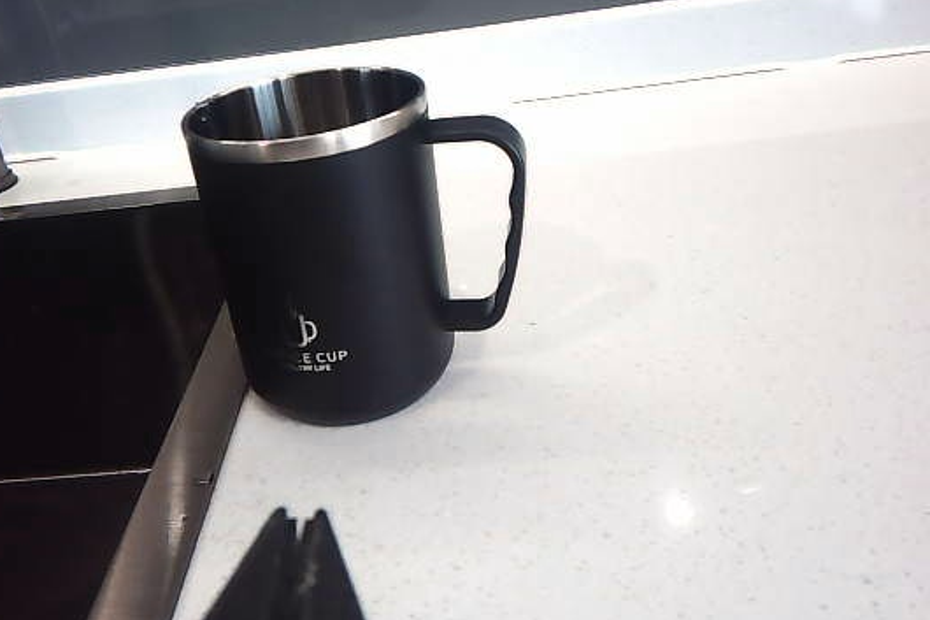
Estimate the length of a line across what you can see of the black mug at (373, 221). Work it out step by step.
Physical size ≈ 12.8 cm
Opposite edges: (336, 69), (418, 400)
Apparent size = √((418 - 336)² + (400 - 69)²) = 341 px
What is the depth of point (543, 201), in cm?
43.7
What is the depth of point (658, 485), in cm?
24.1
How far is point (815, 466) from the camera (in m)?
0.240
